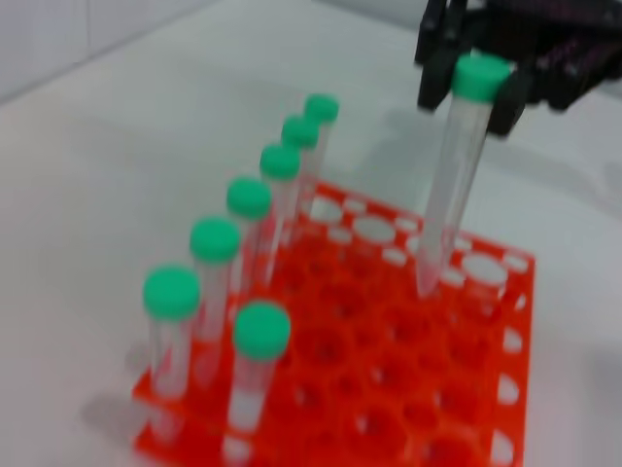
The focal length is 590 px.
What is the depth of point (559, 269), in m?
0.48
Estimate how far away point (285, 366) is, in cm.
28.8
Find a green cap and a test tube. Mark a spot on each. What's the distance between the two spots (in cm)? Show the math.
Green cap: pixel (262, 330), depth ≈ 21.2 cm
Test tube: pixel (171, 291), depth ≈ 21.8 cm
Gap across the image ≈ 3.6 cm
Depth gap = 21.8 - 21.2 = 0.6 cm
Straight-line distance = √(gap across the image² + depth gap²) = √(3.6² + 0.6²) = 3.6 cm
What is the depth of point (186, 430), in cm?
29.5
